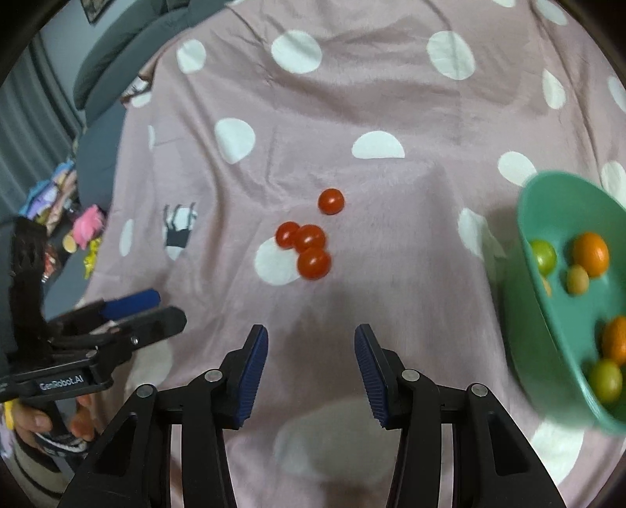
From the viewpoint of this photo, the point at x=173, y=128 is 10.9 inches away.
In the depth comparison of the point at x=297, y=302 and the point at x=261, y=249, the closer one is the point at x=297, y=302.
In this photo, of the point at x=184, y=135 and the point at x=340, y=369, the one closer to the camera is the point at x=340, y=369.
